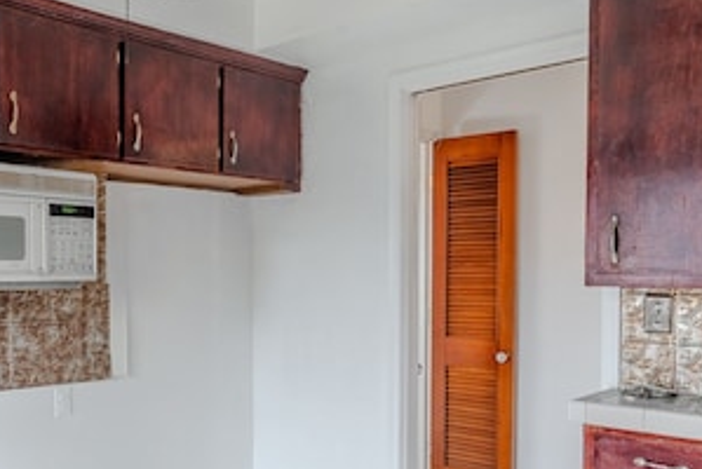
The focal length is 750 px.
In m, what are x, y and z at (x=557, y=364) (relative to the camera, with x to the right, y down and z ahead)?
(1.06, 0.70, 4.22)

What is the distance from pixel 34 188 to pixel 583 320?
2.89m

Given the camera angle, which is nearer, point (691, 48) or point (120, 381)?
point (691, 48)

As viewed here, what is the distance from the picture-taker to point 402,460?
3289 mm

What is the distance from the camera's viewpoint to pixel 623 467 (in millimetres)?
2372

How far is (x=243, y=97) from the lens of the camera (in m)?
3.25

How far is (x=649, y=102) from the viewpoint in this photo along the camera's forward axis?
2450mm

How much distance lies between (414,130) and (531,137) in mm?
1156

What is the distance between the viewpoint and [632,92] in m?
2.47

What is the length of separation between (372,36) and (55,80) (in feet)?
4.33

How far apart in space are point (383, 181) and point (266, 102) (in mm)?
624

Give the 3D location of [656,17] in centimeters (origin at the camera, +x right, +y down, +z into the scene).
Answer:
(85, -61, 245)

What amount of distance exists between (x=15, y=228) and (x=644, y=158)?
196 centimetres

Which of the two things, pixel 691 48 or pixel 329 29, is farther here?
pixel 329 29

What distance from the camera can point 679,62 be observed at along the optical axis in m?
2.41

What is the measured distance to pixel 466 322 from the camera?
14.6ft

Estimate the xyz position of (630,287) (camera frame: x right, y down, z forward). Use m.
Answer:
(0.85, 0.18, 2.57)

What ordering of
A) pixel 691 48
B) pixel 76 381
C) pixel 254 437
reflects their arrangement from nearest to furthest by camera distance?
pixel 691 48 → pixel 76 381 → pixel 254 437

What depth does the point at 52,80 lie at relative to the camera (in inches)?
97.6

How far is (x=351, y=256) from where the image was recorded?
344 centimetres

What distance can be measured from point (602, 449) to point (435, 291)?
86.6 inches

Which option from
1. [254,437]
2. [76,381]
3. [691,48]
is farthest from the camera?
[254,437]
